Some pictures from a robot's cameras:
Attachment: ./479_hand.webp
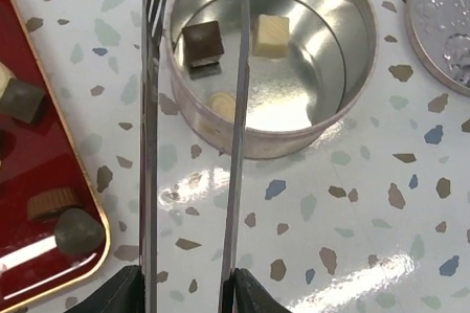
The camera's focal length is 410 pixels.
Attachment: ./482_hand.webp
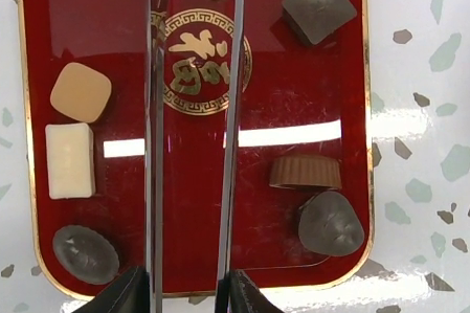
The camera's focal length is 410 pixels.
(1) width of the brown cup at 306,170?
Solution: 1.6cm.
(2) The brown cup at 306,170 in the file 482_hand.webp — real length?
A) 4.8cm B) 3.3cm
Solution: B) 3.3cm
